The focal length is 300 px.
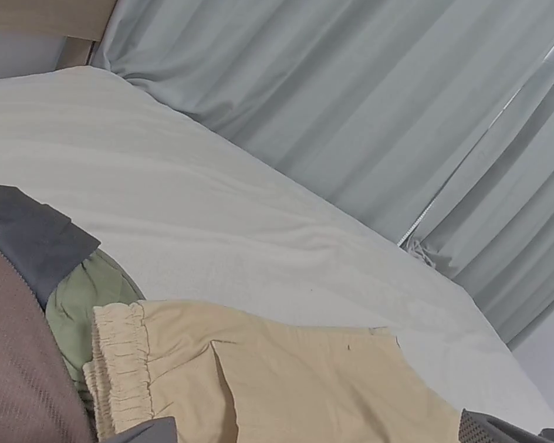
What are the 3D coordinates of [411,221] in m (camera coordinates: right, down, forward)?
(0.598, -0.011, 1.291)

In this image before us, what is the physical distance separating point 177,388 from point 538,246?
1.90 metres

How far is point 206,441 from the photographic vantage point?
17.3 cm

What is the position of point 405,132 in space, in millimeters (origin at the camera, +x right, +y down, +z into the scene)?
(488, -357, 1115)

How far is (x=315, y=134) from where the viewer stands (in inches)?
44.45

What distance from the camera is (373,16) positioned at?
927mm

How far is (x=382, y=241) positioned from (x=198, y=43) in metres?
1.00

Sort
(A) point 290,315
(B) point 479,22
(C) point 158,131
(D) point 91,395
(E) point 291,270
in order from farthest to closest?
(B) point 479,22 > (C) point 158,131 > (E) point 291,270 > (A) point 290,315 > (D) point 91,395

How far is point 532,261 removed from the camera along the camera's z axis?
1355 mm

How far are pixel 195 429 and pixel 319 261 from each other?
47.9 cm

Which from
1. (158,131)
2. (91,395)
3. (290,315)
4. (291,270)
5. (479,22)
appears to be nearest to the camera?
(91,395)

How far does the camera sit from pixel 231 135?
1116mm

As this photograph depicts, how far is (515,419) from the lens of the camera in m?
0.50

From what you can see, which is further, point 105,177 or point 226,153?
point 226,153

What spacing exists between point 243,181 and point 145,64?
591mm

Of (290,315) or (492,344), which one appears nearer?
(290,315)

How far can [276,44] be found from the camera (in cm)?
96.0

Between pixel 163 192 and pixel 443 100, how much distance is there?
1.08 m

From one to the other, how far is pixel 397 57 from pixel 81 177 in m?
1.05

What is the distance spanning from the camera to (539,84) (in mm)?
987

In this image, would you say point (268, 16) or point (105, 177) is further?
point (268, 16)

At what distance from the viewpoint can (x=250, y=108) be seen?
1083 mm

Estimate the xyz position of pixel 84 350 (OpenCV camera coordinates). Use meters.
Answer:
(-0.140, 0.086, 0.187)
